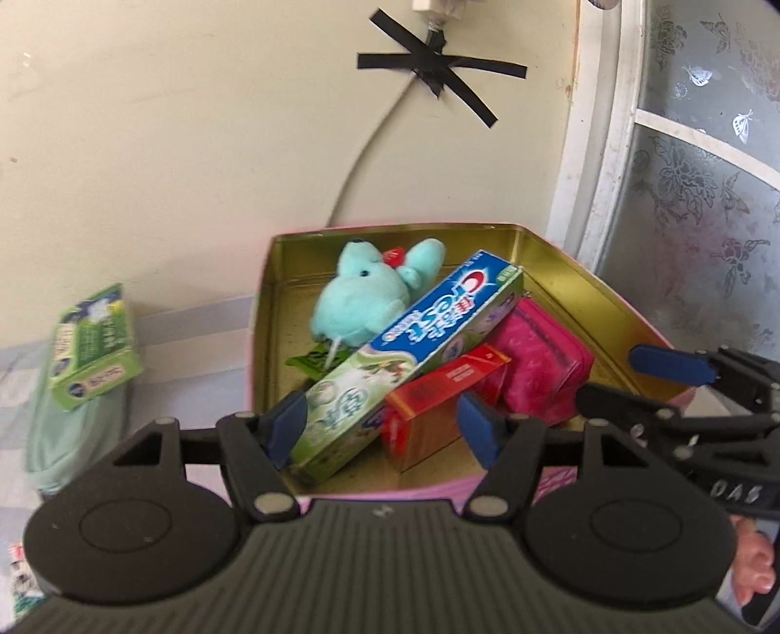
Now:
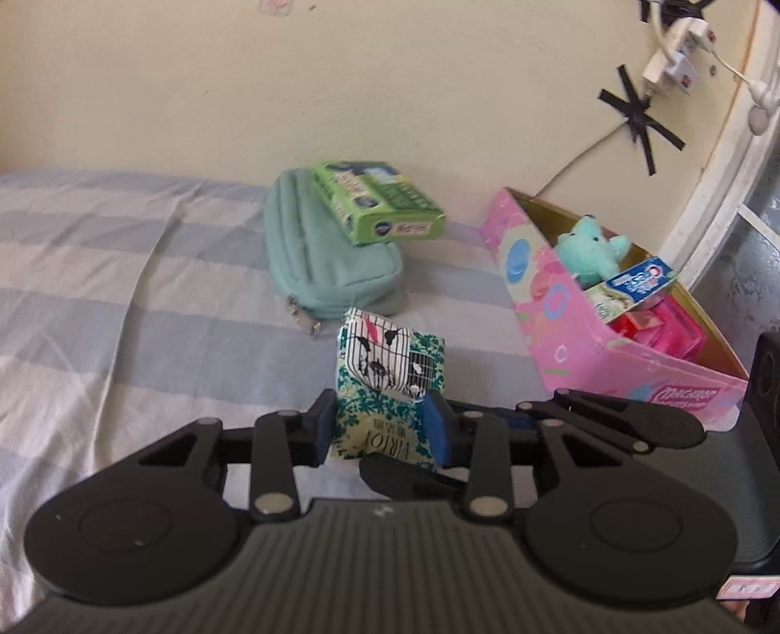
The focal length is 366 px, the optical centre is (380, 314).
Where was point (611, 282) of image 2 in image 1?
[380, 338]
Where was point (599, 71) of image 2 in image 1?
[342, 37]
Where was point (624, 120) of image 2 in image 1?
[412, 76]
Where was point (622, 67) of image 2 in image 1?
[377, 14]
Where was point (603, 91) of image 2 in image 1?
[363, 56]
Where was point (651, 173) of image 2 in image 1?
[490, 123]
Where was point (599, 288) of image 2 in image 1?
[354, 359]
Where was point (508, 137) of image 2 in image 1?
[253, 178]
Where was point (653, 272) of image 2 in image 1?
[470, 284]
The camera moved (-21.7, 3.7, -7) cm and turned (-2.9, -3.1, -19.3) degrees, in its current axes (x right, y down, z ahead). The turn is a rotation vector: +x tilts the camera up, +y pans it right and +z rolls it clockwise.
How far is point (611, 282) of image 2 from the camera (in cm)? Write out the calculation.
Match in image 1: (380, 338)
Lens distortion: too large to triangulate
Estimated depth ≈ 30.6 cm
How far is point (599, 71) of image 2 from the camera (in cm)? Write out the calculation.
Match in image 1: (342, 37)
Lens distortion: too large to triangulate
Estimated depth ≈ 33.9 cm
